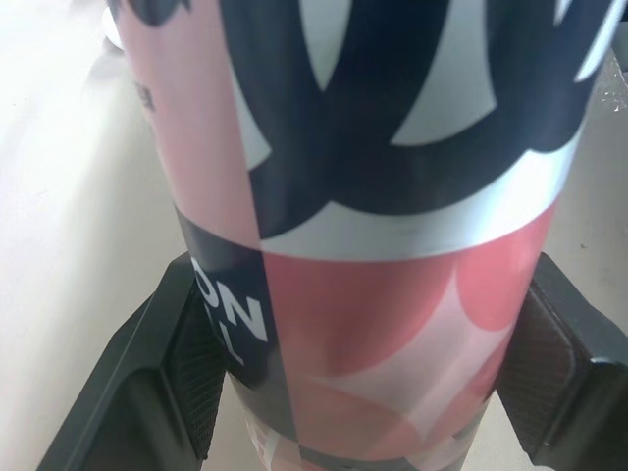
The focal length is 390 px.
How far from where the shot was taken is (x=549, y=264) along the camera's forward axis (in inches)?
2.70

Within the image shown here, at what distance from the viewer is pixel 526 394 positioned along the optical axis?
6.5 cm

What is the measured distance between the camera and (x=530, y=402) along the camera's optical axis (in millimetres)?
64

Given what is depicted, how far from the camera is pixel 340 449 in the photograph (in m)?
0.062

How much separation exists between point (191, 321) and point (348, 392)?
2.7cm

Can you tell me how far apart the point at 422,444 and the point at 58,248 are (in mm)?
162

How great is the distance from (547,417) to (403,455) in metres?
0.024

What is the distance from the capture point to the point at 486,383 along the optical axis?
2.51 inches

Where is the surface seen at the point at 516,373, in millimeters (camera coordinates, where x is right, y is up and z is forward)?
(35, -25, 67)

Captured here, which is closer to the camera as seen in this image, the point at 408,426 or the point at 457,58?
the point at 457,58

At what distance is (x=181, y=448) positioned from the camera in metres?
0.062

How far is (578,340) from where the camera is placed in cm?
5.5

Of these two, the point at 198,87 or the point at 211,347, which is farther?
the point at 211,347

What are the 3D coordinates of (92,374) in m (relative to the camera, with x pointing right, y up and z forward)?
(-0.033, -0.021, 0.057)

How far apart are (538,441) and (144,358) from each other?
6.4 centimetres

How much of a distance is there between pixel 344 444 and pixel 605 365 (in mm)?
40

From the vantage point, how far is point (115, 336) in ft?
0.196

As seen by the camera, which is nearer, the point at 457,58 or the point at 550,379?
the point at 457,58

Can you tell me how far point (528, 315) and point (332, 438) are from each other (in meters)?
0.038

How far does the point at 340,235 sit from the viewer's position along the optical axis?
0.048 metres

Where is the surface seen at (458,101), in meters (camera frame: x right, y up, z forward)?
(0.015, 0.014, 0.040)
